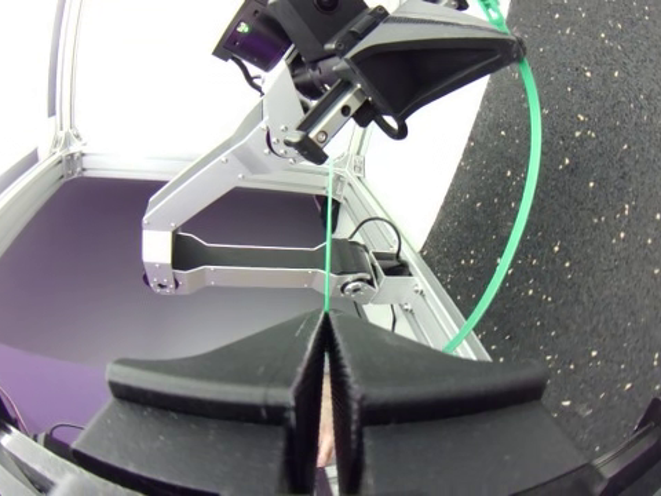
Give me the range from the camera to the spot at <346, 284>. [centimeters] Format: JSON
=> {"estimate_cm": 43.0}
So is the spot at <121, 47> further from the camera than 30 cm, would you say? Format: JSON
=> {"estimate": true}
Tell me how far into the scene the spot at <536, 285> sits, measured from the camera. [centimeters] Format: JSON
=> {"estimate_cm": 28.5}
